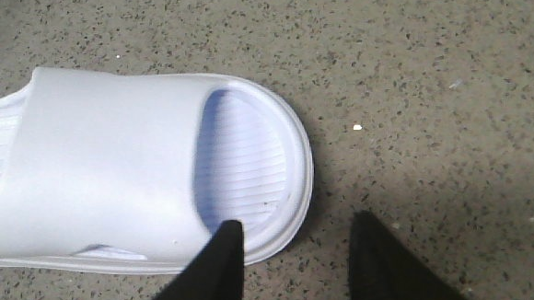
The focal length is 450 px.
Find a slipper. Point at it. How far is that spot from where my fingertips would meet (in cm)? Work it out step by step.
Where the fingertips would meet: pixel (300, 249), depth ≈ 11.7 cm
Slipper: pixel (123, 168), depth ≈ 18.8 cm
Forward = object depth − fingertip depth = 18.8 − 11.7 = 7.1 cm
Right of the fingertips ≈ -7.3 cm
Down from the fingertips ≈ -1.4 cm
Straight-line distance = √(forward² + right² + down²) = √(7.1² + (-7.3)² + (-1.4)²) = 10.3 cm
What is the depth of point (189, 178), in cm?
18.8
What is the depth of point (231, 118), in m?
0.22
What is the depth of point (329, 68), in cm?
24.8
